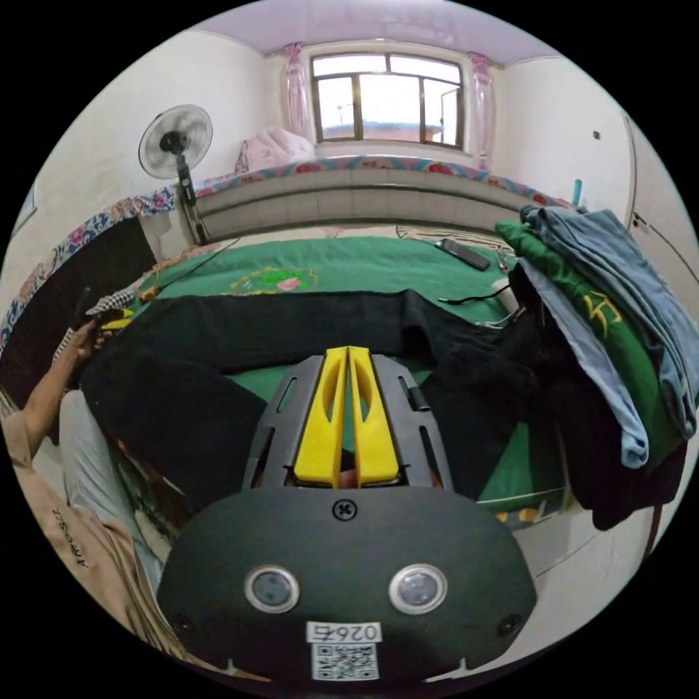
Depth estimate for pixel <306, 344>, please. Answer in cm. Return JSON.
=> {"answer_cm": 34.8}
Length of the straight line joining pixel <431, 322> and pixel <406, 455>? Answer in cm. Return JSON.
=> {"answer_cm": 33.7}
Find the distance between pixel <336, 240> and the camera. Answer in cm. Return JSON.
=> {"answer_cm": 65.3}
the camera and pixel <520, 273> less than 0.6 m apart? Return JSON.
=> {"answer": true}
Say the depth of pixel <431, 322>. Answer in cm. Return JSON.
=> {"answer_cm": 36.0}
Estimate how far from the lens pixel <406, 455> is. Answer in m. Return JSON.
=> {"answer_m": 0.063}
